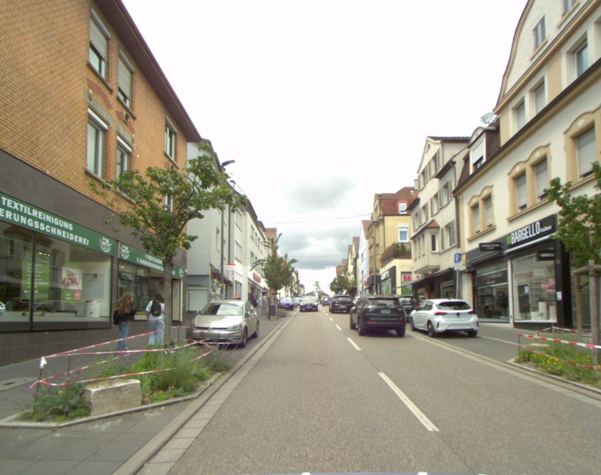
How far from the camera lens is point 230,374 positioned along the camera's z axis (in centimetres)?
700

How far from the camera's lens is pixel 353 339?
494 inches

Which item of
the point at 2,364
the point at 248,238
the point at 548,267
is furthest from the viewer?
the point at 248,238

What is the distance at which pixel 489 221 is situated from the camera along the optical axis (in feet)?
60.0

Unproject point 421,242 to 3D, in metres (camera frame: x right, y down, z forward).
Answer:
(9.02, 0.46, 25.69)

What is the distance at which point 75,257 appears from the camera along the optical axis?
11.2 m

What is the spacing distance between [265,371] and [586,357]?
6519mm

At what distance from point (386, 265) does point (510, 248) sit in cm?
2569

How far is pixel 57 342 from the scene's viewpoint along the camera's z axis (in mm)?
8497

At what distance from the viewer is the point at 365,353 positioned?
31.1ft

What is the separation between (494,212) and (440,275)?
570cm

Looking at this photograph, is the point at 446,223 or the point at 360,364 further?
the point at 446,223

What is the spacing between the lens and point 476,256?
62.1ft

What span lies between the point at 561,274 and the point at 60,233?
16170mm

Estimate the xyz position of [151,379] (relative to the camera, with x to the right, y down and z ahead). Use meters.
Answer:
(-2.51, 2.38, 5.54)

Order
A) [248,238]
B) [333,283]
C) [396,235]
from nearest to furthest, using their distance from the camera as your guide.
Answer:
[248,238] → [396,235] → [333,283]

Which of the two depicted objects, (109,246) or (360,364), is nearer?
(360,364)

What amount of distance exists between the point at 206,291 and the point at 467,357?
1574 centimetres

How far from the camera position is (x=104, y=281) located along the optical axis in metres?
11.8

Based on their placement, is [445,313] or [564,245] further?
[445,313]

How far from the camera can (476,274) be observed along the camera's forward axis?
64.3 ft

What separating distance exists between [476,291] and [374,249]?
26046 mm

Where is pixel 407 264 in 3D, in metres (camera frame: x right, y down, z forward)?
(11.56, 3.01, 36.96)
